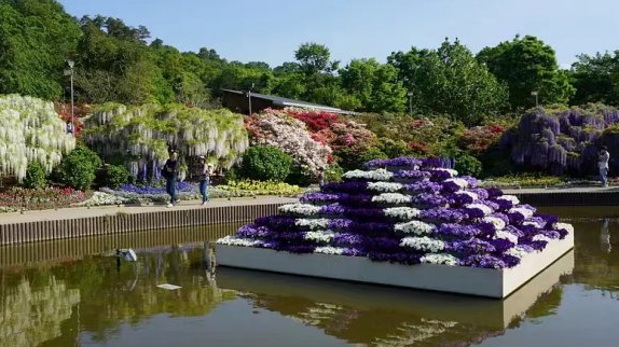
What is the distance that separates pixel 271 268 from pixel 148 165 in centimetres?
1174

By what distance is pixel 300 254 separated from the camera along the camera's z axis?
10.5 meters

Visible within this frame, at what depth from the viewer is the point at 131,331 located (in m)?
7.58

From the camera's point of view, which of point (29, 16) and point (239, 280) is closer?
point (239, 280)

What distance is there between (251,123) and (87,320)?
765 inches

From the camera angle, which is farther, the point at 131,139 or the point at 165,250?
the point at 131,139

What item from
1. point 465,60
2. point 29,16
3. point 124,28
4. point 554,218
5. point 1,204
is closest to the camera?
point 554,218

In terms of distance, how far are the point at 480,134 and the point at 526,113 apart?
239 cm

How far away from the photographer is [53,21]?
54150 millimetres

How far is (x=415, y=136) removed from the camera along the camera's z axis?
3109 cm

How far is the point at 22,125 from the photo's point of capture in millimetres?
18358

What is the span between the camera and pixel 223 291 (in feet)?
31.7

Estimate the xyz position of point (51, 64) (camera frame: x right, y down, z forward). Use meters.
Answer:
(-16.78, -7.11, 43.60)

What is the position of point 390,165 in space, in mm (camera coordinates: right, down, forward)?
(1369, -138, 11721)

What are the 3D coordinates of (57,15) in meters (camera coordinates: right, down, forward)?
(-21.73, -13.65, 57.92)

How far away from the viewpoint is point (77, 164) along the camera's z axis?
19006 millimetres

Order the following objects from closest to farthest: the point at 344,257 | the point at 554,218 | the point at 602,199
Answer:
the point at 344,257
the point at 554,218
the point at 602,199

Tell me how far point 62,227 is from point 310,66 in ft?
168

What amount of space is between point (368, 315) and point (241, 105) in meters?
36.0

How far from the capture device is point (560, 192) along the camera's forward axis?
21002 mm

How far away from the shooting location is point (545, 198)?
20704 mm

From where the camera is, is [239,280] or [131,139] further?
[131,139]

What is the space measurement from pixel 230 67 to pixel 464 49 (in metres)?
35.3
